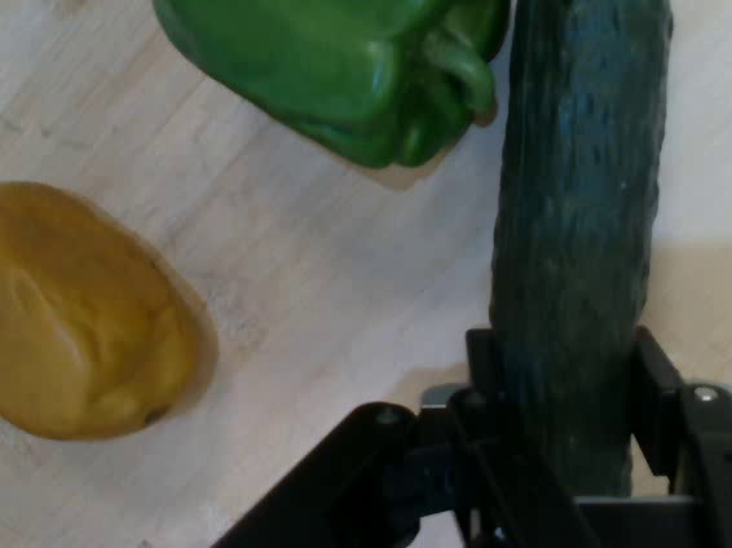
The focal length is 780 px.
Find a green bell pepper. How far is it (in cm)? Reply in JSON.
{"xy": [338, 36], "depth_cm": 17.5}
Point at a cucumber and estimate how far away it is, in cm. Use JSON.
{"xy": [582, 186], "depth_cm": 15.1}
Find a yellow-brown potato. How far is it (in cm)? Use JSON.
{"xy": [84, 317], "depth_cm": 21.4}
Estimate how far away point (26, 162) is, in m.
0.27
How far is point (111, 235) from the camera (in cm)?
24.9
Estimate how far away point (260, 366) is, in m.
0.26
